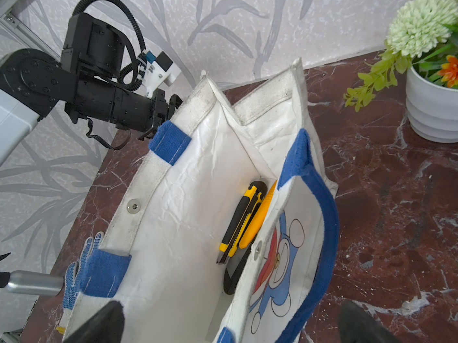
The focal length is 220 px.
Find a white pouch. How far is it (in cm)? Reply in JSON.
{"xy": [185, 195], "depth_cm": 28.5}
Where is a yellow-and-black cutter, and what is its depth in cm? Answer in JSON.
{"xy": [252, 198], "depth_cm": 39.6}
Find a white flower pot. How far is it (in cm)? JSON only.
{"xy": [451, 115], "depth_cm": 27.1}
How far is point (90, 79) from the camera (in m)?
0.319
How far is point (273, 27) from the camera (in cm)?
49.4
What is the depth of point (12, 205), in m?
0.624
